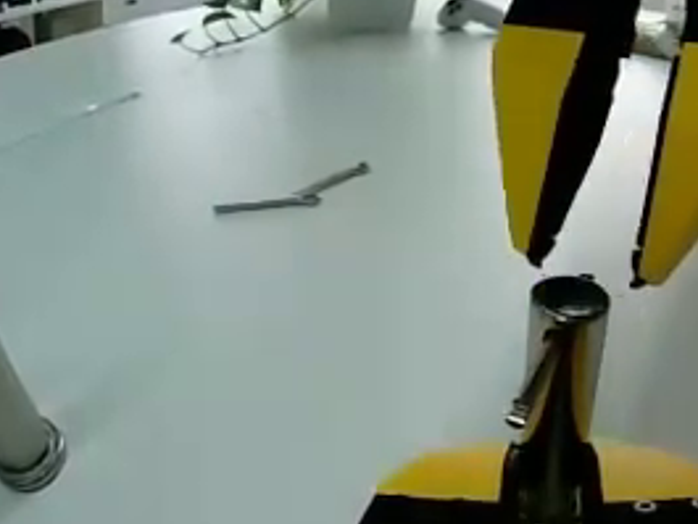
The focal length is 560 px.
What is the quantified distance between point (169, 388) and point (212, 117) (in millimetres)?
284

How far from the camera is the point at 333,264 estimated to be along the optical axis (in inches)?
8.74

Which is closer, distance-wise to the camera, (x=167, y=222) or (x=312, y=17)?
(x=167, y=222)

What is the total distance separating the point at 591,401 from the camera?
0.096m

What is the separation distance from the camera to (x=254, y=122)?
38.8 centimetres

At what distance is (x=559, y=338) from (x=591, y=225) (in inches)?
6.71

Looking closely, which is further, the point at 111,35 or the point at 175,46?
the point at 111,35

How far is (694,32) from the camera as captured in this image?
0.270ft

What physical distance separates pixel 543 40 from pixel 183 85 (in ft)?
1.535

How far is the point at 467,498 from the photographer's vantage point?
0.284ft

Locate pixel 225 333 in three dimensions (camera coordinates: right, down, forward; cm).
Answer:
(-4.4, 2.4, 18.8)

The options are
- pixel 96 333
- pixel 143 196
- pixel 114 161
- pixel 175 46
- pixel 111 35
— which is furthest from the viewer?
pixel 111 35

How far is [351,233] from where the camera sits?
0.243m

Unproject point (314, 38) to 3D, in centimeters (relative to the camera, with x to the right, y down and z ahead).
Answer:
(-6.1, -29.9, 72.3)

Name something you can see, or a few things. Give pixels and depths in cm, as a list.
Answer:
- upright metal pin [554, 375]: 9.0 cm

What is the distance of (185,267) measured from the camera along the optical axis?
0.225 metres

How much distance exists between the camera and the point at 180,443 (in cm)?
14.6

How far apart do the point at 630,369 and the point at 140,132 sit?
0.355m
